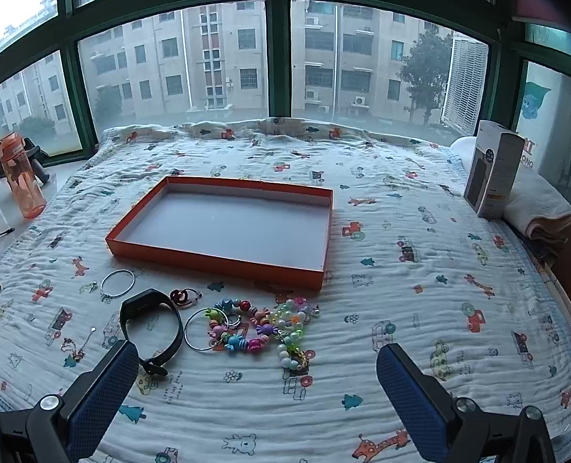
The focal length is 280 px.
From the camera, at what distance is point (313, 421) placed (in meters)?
0.201

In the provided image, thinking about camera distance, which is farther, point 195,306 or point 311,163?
point 311,163

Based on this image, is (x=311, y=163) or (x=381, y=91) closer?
(x=311, y=163)

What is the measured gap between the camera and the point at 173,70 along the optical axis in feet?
2.130

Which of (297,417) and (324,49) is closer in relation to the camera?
(297,417)

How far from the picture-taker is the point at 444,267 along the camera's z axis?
1.185ft

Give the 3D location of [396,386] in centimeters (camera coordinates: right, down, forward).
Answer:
(4.1, 5.4, 8.5)

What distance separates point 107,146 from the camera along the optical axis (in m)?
0.672

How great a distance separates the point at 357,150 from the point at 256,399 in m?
0.603

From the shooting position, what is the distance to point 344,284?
13.15 inches

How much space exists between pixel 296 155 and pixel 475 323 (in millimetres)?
495

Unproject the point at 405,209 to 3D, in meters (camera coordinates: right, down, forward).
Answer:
(0.217, -0.043, 0.478)

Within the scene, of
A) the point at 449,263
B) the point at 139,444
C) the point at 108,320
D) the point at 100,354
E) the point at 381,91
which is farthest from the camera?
the point at 381,91

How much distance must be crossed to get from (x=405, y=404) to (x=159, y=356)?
0.751 feet

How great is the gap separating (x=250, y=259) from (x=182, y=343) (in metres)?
0.143

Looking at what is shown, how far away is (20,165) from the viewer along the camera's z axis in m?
0.426

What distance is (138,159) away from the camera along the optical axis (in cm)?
62.8

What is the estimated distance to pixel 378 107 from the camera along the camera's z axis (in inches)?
27.76

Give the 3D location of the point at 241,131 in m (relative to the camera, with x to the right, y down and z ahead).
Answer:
(-0.110, -0.264, 0.709)

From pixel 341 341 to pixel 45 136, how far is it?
1.146 m

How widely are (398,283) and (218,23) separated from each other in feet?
2.350

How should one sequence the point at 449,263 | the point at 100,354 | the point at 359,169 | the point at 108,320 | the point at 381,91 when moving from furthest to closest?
the point at 381,91
the point at 359,169
the point at 449,263
the point at 108,320
the point at 100,354

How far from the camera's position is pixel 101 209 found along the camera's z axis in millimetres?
467
